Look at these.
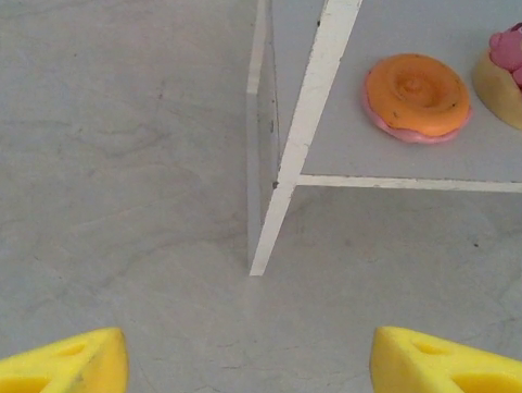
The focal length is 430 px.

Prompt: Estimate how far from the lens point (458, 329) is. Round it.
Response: 36cm

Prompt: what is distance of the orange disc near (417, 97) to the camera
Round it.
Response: 24cm

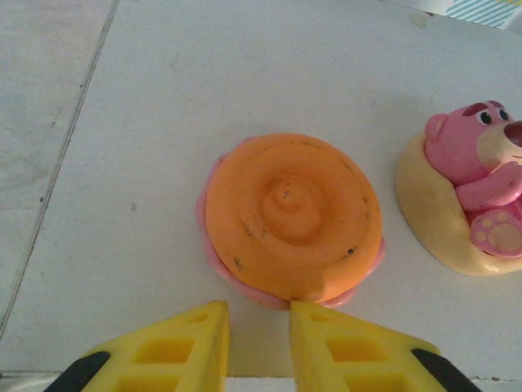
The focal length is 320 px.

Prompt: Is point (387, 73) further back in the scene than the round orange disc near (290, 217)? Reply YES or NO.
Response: YES

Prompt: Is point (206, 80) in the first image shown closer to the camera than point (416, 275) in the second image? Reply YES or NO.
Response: NO

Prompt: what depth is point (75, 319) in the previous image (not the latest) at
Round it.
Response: 33cm

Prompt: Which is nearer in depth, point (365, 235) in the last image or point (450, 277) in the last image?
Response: point (365, 235) in the last image

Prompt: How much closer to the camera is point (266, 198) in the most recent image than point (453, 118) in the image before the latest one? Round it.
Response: 13cm

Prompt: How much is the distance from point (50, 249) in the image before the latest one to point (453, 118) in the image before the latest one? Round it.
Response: 32cm

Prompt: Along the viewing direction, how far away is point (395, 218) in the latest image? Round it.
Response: 12cm

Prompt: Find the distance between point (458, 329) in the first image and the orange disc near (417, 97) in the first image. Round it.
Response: 22cm

